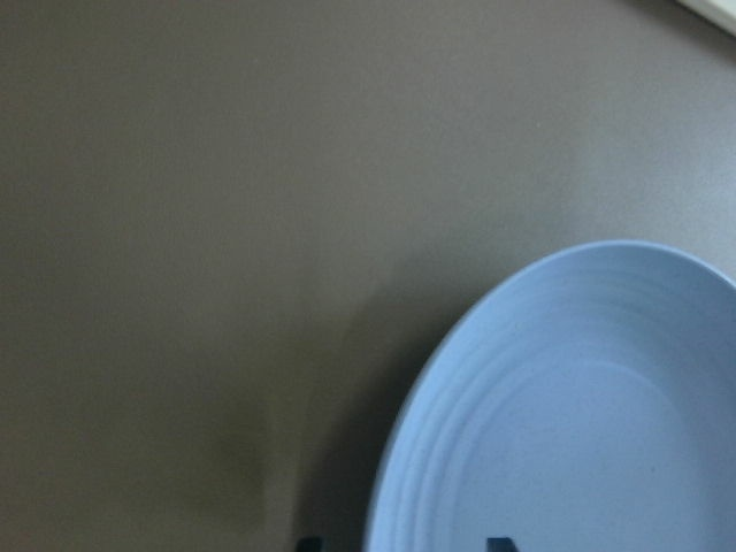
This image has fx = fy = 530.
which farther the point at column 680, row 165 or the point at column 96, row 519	The point at column 680, row 165
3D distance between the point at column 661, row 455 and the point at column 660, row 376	3.5 centimetres
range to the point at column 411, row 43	22.0 centimetres
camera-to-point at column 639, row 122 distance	26.3 centimetres
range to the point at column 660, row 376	23.9 centimetres
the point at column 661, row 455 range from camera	23.7 centimetres
